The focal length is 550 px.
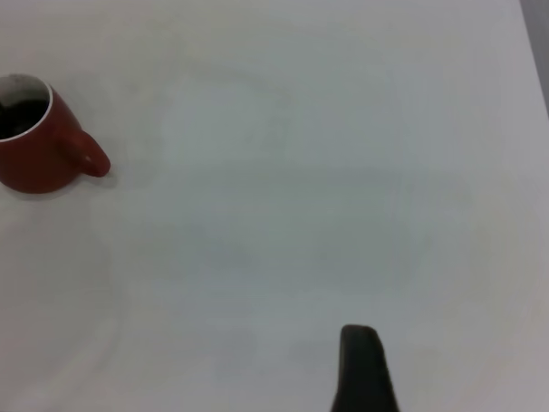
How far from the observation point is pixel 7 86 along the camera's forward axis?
533mm

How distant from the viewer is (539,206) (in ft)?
1.792

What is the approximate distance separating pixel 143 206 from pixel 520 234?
36.2cm

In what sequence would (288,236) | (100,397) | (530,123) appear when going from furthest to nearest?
(530,123) > (288,236) > (100,397)

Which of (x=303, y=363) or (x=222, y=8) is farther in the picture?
(x=222, y=8)

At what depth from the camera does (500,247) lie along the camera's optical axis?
1.717 ft

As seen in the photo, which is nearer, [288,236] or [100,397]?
[100,397]

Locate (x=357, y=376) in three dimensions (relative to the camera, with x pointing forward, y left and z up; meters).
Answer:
(0.102, -0.015, -0.031)

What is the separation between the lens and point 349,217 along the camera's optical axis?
53.7 centimetres

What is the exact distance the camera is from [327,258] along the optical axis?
515 millimetres

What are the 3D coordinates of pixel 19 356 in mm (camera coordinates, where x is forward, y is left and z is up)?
(464, 215, -127)

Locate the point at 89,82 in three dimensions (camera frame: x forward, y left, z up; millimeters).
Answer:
(619, 207, 138)

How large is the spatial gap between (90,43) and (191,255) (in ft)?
1.009

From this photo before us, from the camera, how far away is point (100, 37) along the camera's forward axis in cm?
65.4

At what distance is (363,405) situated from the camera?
93mm

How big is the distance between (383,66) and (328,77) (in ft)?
0.216

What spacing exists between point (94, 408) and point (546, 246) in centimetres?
42.6

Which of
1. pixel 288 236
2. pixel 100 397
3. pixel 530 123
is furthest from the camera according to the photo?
pixel 530 123

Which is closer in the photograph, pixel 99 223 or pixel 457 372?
pixel 457 372

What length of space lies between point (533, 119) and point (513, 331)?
0.244 meters

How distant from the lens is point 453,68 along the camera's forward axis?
63.8cm

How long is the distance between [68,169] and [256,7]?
12.33 inches

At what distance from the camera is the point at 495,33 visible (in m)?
0.667
